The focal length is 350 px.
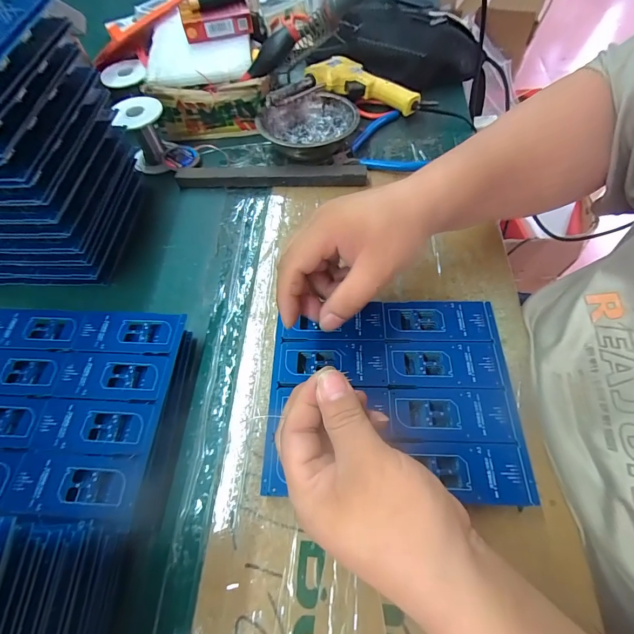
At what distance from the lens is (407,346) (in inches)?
11.85

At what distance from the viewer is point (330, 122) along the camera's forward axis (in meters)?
0.447

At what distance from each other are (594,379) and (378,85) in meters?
0.443

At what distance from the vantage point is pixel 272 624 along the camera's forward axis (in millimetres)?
227

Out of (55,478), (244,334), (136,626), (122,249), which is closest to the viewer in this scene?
(136,626)

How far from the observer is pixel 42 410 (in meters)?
0.278

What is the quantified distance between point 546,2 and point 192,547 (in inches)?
84.92

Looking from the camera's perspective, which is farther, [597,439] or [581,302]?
[581,302]

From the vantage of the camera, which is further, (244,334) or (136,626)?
(244,334)

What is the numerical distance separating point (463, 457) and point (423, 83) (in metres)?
0.489

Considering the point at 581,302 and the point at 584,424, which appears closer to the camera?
the point at 584,424

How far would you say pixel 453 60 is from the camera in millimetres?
496

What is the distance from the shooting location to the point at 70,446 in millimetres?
263

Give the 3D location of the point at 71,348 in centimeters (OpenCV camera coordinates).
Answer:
(-21.6, 2.8, 30.5)

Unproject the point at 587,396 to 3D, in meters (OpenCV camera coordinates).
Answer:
(0.195, 0.057, 0.250)

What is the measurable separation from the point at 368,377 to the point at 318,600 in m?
0.156

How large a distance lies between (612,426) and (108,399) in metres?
0.369

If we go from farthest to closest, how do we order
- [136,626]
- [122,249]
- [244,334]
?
1. [122,249]
2. [244,334]
3. [136,626]

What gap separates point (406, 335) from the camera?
30.7 cm

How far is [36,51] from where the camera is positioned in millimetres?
279

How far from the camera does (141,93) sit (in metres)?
0.440

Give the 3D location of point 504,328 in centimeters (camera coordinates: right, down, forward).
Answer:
(17.2, 1.0, 31.9)

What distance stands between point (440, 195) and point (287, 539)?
0.900ft
